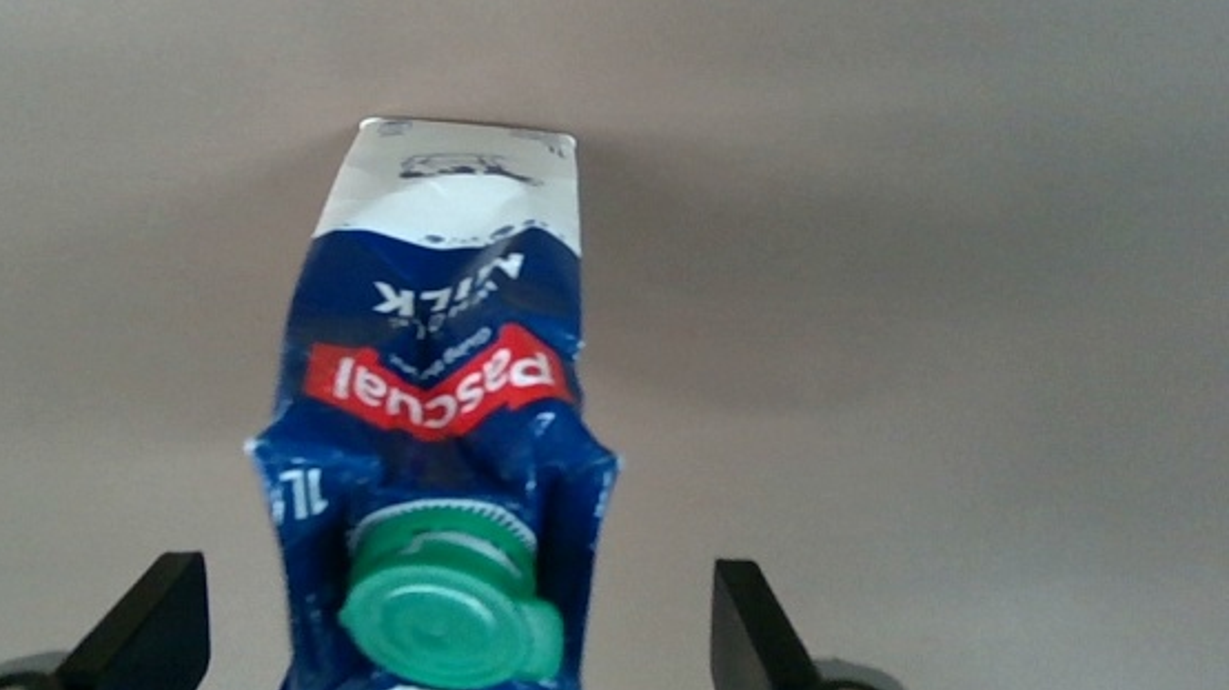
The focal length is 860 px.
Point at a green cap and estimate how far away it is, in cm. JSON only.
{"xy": [442, 609], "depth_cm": 13.0}
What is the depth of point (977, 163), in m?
0.30
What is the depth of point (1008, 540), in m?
0.37
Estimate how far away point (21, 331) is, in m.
0.34
